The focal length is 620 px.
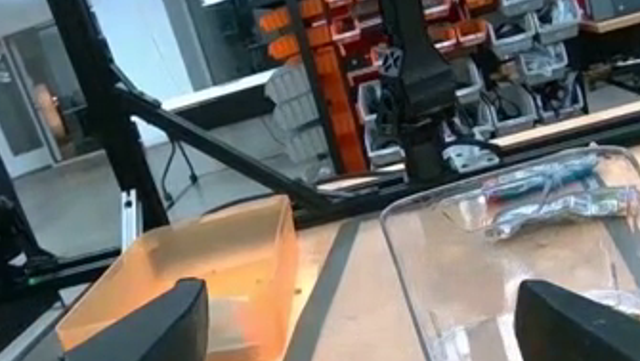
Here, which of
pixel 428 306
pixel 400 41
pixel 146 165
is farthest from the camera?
pixel 146 165

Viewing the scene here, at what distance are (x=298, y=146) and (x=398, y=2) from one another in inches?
94.53

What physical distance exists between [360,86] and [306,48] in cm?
37.3

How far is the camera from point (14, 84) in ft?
15.57

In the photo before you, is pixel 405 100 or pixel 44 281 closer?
pixel 405 100

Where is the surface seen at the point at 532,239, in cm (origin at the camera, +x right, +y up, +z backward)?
(19.3, -5.5, -56.7)

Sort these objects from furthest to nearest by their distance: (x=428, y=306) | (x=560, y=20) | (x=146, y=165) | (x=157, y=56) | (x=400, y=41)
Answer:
(x=157, y=56) > (x=560, y=20) > (x=146, y=165) > (x=400, y=41) > (x=428, y=306)

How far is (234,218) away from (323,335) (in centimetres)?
24.2

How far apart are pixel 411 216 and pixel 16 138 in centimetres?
476.5

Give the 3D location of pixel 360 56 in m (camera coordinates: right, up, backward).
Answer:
(0.165, 0.517, -2.603)

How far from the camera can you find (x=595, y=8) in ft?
7.30

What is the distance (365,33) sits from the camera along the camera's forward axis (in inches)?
98.87

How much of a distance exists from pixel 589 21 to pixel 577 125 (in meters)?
1.61

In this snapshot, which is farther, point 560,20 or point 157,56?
point 157,56

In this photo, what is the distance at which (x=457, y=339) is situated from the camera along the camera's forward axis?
447 mm

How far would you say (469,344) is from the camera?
0.44 m

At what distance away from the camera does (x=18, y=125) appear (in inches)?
186.79

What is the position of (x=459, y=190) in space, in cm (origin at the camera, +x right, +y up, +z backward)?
(15.2, -1.1, -68.2)

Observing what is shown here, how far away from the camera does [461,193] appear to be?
67.1 centimetres

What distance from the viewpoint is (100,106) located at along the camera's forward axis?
75.8 centimetres

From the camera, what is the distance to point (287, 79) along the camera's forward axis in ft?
9.93

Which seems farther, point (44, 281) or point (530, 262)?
point (44, 281)

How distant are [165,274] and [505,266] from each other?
1.277ft
